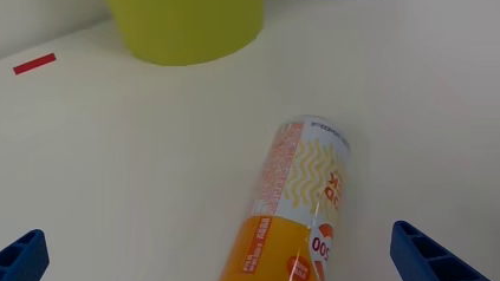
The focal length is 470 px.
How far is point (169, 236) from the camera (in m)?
0.304
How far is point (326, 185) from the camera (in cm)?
26.9
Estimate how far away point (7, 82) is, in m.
0.497
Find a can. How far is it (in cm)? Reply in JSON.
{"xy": [289, 229], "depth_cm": 24.2}
